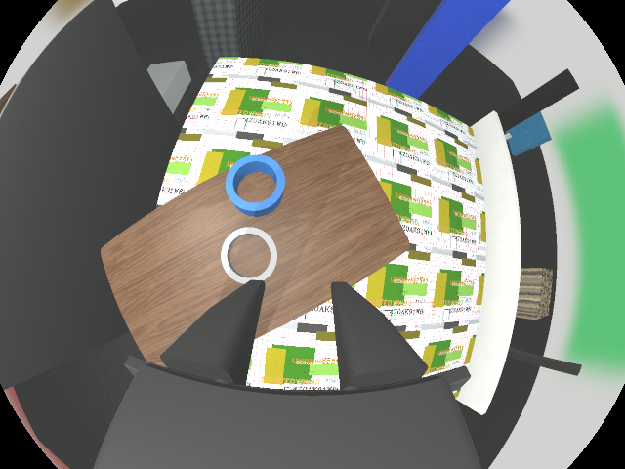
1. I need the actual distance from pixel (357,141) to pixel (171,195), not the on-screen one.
0.416 meters
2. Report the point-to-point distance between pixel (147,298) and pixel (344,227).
0.424 meters
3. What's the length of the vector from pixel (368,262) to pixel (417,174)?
0.251 meters
